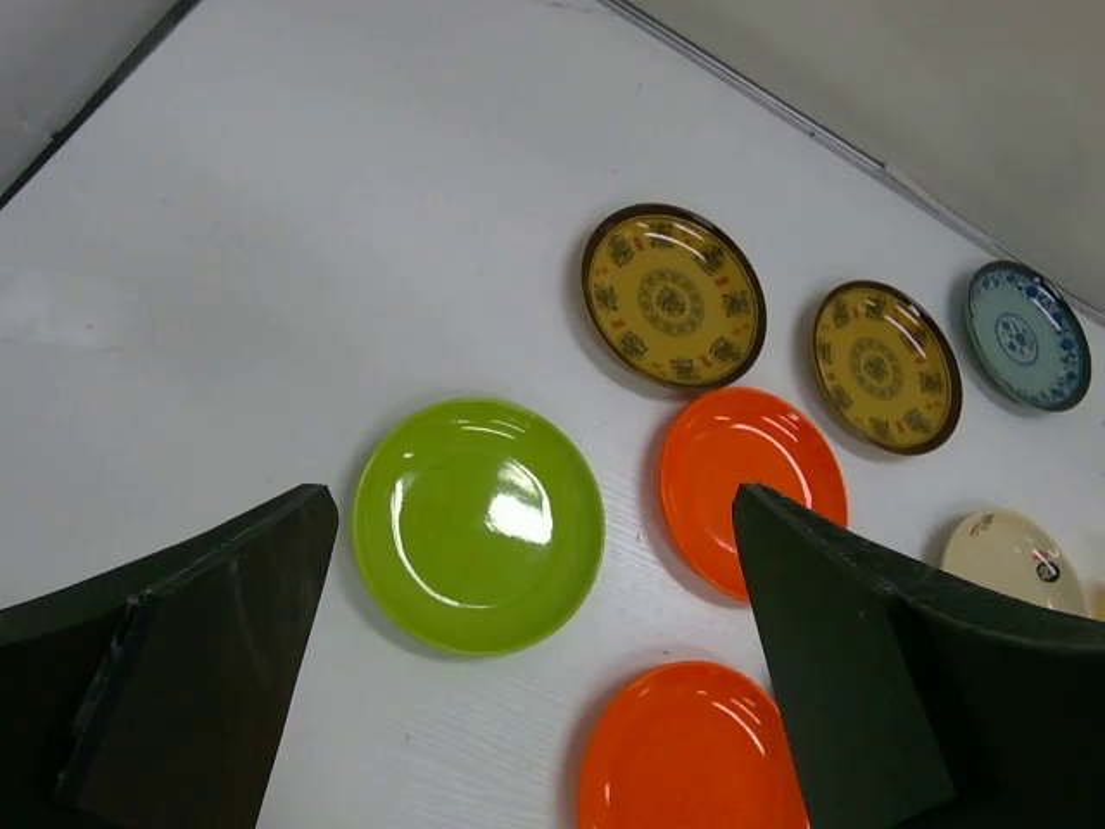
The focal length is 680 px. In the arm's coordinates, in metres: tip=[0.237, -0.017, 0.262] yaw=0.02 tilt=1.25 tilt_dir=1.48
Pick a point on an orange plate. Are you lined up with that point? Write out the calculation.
Orange plate: at (738, 436)
Where the gripper would land if it went straight down: (404, 598)
Error right in the picture ≈ 0.225 m
Error up in the picture ≈ 0.120 m
Picture right, in the arm's axes = (cos(yaw), sin(yaw)) = (cos(0.02), sin(0.02)) = (1.000, 0.020)
Picture up, in the arm's axes = (-sin(yaw), cos(yaw)) = (-0.020, 1.000)
Move = error right × picture right + error up × picture up = 0.225 × (1.000, 0.020) + 0.120 × (-0.020, 1.000) = (0.223, 0.124) m
Goal = tip + move = (0.237, -0.017) + (0.223, 0.124) = (0.460, 0.107) m
Distance to move = √(0.223² + 0.124²) = 0.255 m
Lined up (within 0.02 m)? 0.255 ≥ 0.02, so no
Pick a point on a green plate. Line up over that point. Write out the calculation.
Green plate: at (477, 510)
Where the gripper would land if it went straight down: (404, 598)
Error right in the picture ≈ 0.039 m
Error up in the picture ≈ 0.052 m
Picture right, in the arm's axes = (cos(yaw), sin(yaw)) = (cos(0.02), sin(0.02)) = (1.000, 0.020)
Picture up, in the arm's axes = (-sin(yaw), cos(yaw)) = (-0.020, 1.000)
Move = error right × picture right + error up × picture up = 0.039 × (1.000, 0.020) + 0.052 × (-0.020, 1.000) = (0.038, 0.053) m
Goal = tip + move = (0.237, -0.017) + (0.038, 0.053) = (0.275, 0.036) m
Distance to move = √(0.038² + 0.053²) = 0.065 m
Lined up before moving (within 0.02 m)? 0.065 ≥ 0.02, so no
